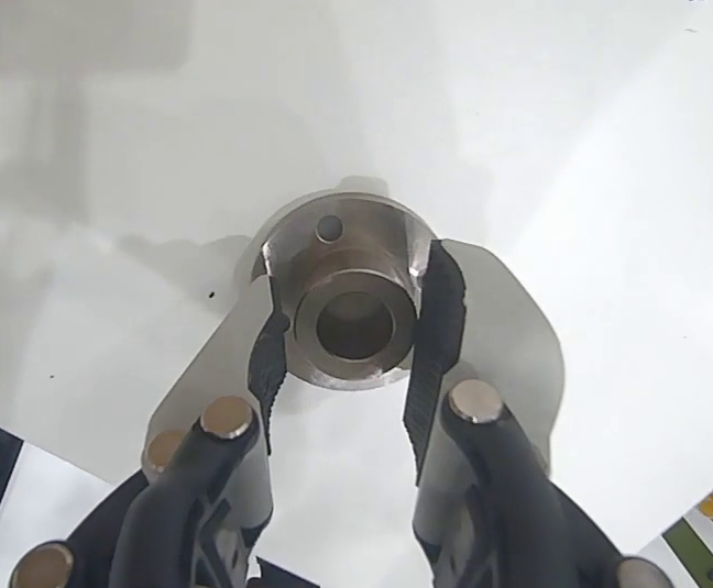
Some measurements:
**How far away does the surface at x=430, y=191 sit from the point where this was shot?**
141 mm, roughly.

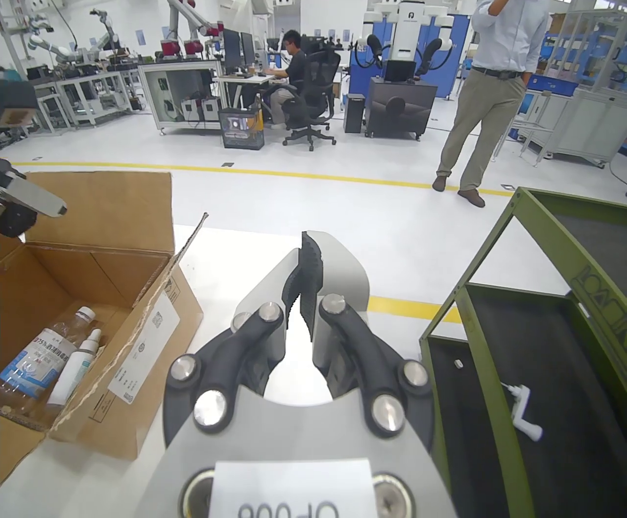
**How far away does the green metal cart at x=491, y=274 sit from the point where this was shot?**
1352 mm, roughly.

